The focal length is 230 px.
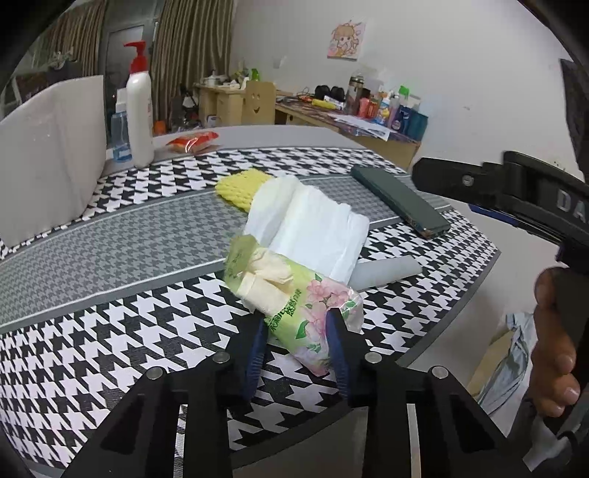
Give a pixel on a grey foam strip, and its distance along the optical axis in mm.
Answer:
(387, 272), 175 mm

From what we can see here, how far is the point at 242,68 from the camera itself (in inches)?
77.85

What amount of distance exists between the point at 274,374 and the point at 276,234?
106 mm

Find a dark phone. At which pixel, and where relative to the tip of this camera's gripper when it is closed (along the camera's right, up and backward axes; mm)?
(399, 200), offset (135, 107, -137)

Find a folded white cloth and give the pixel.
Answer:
[309,228]

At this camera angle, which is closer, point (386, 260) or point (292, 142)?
point (386, 260)

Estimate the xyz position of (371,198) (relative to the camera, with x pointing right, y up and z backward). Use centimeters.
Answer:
(10.1, 7.7, -28.5)

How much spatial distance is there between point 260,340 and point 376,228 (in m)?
0.186

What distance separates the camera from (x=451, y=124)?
0.729 m

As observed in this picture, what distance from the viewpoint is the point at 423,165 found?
9.7 cm

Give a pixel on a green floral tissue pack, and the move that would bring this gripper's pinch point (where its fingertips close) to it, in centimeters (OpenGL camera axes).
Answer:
[291, 298], offset (-0.2, 1.4, 1.9)

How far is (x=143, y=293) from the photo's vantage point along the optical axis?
0.432 ft

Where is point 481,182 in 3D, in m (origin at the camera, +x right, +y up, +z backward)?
(0.075, 0.030, -0.065)

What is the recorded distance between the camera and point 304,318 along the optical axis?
4.30 inches

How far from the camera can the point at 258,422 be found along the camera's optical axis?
93 millimetres

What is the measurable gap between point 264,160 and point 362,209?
16.5 cm

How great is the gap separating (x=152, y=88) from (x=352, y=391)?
3854mm

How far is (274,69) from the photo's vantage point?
1.653 m

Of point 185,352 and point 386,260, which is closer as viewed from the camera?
point 185,352

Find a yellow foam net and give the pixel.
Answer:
(239, 188)

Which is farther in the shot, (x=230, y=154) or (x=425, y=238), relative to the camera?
(x=230, y=154)

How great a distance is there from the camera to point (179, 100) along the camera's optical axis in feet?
7.254
